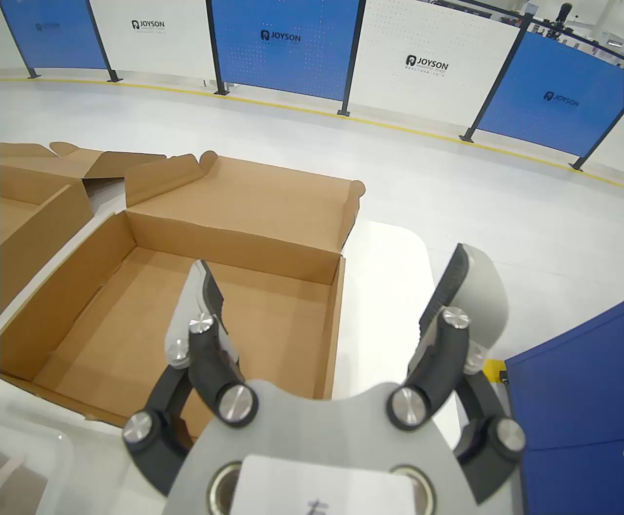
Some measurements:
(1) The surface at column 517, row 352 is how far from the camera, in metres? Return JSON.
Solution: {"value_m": 1.133}
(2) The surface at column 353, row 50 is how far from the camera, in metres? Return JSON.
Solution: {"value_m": 2.286}
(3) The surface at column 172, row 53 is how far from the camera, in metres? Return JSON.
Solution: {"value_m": 2.485}
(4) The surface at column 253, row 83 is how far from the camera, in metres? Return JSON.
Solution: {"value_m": 2.672}
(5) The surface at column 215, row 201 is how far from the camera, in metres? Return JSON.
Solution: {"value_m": 0.365}
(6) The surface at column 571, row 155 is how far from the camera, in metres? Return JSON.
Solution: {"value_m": 2.645}
